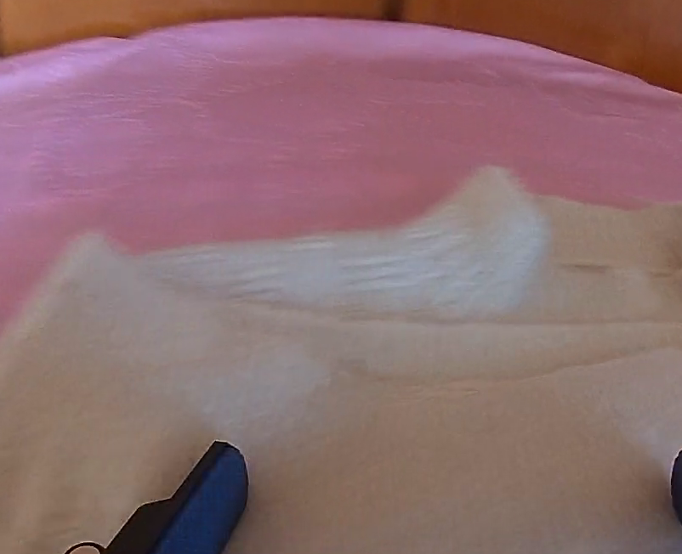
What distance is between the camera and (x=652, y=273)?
0.614ft

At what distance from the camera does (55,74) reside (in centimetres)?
34.4

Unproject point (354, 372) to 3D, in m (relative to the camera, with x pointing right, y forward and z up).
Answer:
(0.003, 0.148, -0.027)

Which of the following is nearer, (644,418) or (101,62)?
(644,418)

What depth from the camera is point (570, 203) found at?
0.732 ft

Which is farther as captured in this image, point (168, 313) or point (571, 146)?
point (571, 146)

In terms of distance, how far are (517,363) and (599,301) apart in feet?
0.16

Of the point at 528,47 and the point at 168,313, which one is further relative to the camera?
the point at 528,47

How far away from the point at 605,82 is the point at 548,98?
91mm

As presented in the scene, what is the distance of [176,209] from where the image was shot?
22.5cm

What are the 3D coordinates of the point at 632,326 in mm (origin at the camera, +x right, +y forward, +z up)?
(103, 166, -17)

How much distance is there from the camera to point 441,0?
0.40m

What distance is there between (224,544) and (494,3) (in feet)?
1.46

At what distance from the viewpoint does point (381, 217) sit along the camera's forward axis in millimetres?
222

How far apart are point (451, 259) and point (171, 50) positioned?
0.29m

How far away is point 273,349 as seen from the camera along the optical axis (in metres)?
0.15

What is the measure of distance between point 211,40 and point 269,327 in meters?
0.29

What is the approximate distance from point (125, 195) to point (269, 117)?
96mm

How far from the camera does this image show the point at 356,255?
0.18 metres

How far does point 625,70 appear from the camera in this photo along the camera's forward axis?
1.409 ft

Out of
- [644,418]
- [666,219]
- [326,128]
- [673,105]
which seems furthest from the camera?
[673,105]

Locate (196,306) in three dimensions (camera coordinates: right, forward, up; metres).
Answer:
(-0.048, 0.169, -0.009)

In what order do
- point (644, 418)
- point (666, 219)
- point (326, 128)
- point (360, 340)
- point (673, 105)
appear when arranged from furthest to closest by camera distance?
point (673, 105)
point (326, 128)
point (666, 219)
point (360, 340)
point (644, 418)
